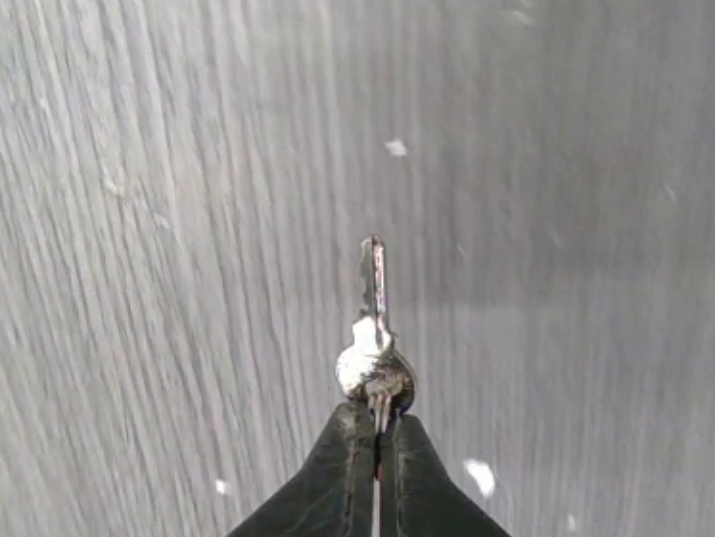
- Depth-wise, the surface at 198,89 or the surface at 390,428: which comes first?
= surface at 390,428
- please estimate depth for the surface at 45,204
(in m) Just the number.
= 0.171
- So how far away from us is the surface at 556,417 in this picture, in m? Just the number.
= 0.186
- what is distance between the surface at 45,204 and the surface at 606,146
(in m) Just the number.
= 0.111
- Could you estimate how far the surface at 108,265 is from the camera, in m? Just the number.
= 0.176
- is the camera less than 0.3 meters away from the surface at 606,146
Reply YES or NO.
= YES
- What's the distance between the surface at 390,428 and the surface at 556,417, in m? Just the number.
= 0.071
